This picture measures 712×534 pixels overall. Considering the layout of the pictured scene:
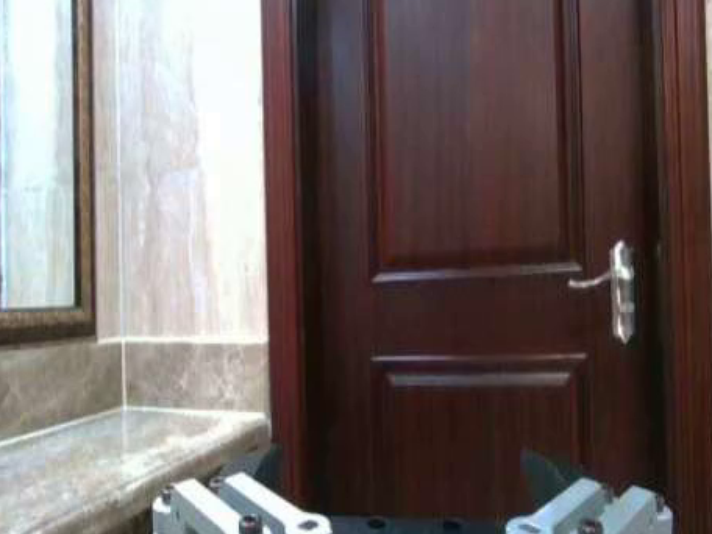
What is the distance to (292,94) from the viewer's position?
1.07 metres

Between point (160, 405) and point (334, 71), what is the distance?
2.229 ft

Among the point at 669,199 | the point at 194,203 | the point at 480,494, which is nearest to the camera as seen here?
the point at 669,199

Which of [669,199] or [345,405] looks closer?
[669,199]

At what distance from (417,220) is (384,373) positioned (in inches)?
10.11

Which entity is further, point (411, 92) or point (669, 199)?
point (411, 92)

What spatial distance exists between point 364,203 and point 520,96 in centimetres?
36.3

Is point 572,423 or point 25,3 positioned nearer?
point 572,423

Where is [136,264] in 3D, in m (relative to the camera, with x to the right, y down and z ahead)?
(-0.493, -0.003, 1.170)

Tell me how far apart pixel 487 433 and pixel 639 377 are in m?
0.30

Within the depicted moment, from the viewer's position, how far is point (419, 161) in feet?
3.58

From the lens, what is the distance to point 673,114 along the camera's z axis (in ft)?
2.84

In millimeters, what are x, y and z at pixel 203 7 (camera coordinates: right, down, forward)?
(-338, -435, 1170)

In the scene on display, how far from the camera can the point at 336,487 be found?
3.668ft

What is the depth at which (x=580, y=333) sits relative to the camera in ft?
3.19

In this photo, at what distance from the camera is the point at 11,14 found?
1233 mm

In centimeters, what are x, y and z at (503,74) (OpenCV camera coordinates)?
(30.2, -29.4, 103.9)

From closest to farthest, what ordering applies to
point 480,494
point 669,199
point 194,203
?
point 669,199 → point 480,494 → point 194,203

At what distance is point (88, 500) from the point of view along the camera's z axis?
620 mm

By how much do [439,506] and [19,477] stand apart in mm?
741

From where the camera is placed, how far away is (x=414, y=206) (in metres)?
1.09

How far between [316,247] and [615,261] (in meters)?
0.60

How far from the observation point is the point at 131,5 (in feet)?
3.98
